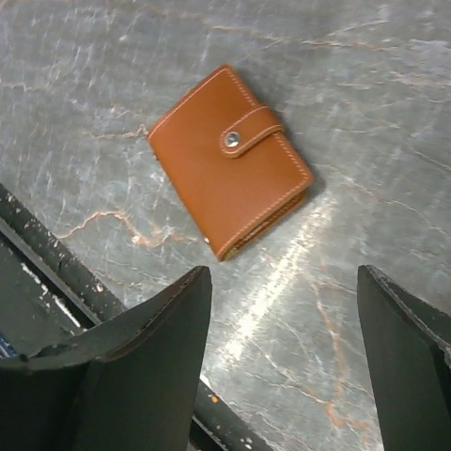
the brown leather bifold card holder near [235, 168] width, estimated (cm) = 8.0
